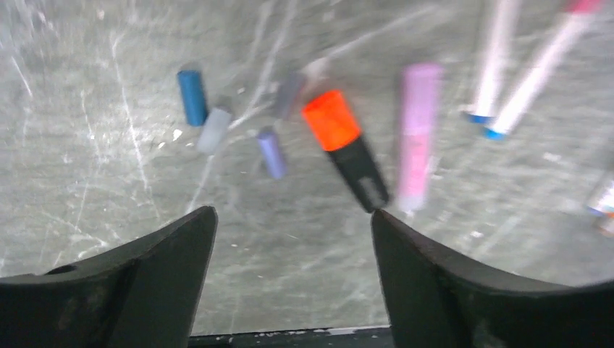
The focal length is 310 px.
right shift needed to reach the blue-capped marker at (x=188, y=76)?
no
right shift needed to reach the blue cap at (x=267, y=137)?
no
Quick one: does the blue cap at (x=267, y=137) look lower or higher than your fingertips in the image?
In the image, the blue cap at (x=267, y=137) appears higher than the fingertips.
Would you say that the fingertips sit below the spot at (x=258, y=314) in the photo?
No.
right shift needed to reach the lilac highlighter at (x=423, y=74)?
yes
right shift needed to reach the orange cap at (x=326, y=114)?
yes
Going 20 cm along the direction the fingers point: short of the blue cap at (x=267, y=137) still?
no
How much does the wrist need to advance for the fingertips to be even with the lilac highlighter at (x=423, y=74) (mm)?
88 mm in the pointing direction.
